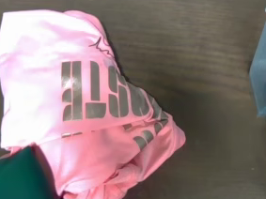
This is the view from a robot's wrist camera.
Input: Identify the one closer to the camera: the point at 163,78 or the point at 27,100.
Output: point at 27,100
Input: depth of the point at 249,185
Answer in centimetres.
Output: 29.9
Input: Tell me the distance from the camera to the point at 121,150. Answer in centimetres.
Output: 29.1
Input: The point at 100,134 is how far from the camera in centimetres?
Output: 29.1
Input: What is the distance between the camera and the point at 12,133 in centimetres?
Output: 30.3
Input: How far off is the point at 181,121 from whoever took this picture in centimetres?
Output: 33.4
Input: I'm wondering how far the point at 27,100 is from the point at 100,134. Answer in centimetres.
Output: 7.8
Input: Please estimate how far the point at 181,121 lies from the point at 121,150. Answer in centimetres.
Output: 8.2
